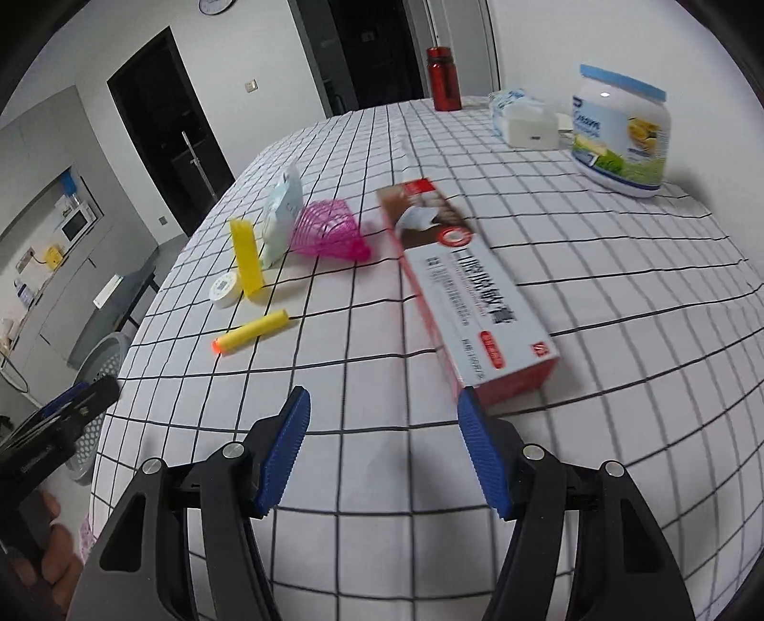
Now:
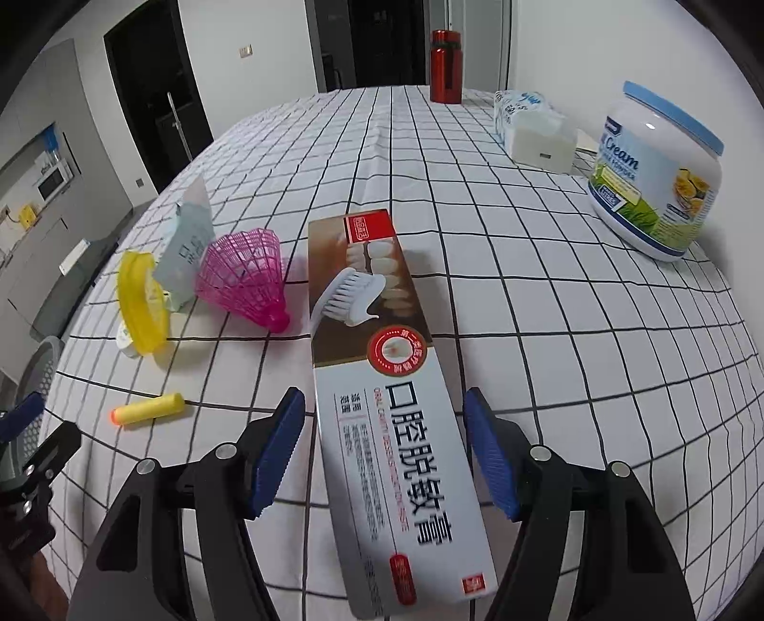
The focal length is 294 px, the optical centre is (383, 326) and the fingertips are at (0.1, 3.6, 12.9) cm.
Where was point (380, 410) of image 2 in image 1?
[452, 262]
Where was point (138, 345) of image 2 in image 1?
[245, 285]
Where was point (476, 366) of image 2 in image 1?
[506, 261]
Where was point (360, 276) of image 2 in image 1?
[421, 209]
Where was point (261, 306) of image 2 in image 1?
[348, 245]
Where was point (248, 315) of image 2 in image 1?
[336, 254]
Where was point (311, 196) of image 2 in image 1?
[361, 186]
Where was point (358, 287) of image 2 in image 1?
[421, 213]
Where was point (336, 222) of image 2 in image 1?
[395, 187]
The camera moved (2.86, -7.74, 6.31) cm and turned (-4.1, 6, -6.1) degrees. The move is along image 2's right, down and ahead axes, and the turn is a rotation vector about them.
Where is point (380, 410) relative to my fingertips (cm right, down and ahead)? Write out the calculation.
Match in image 1: (452, 262)
Lens distortion: small
With the camera's turn undone = (452, 262) rotated by (4.1, -6, 6.1) degrees = (429, 247)
Parallax in y = 247 - 410 = -163 px
Pixels from centre = 247 - 326 = -79 px
Depth = (focal length * move down - pixels from centre * move ahead) / parallax = (294 * (-7.74) - (-79) * 6.31) / (-163) = (-2275.56 - (-498.49)) / (-163) = -1777.07 / (-163) = 10.9 cm
Right of the camera = (x - centre x) * depth / focal length = (380 - 383) * 10.9 / 294 = -0.1 cm
Down from the camera = (y - centre y) * depth / focal length = (410 - 326) * 10.9 / 294 = 3.1 cm
Offset = (right, down, depth) - fingertips = (-0.1, 3.1, 10.9) - (0.1, 3.6, 12.9) = (-0.2, -0.5, -2.0) cm
Is that point where the fingertips would close? yes
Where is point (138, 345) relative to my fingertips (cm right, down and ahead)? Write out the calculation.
Match in image 1: (245, 285)
Lens distortion: too large to triangulate
Depth by eye: about 14.5 cm
Right of the camera: about -16.3 cm
Down from the camera: about 1.3 cm
Offset = (right, down, depth) - fingertips = (-16.3, 1.3, 14.5) - (0.1, 3.6, 12.9) = (-16.4, -2.3, 1.6) cm
Is that point where the fingertips would close? no
